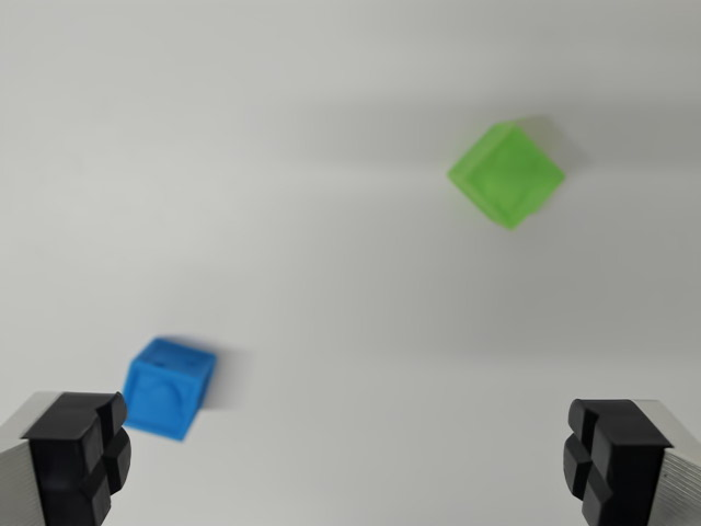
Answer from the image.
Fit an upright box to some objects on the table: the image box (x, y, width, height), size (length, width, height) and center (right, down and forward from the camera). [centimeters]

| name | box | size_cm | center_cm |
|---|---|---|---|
| green cube | [449, 122, 115, 107] | [6.1, 5.8, 4.8] | [11.4, -6.7, 42.3] |
| blue cube | [124, 339, 92, 102] | [6.1, 5.8, 4.7] | [-14.5, 9.9, 45.1] |

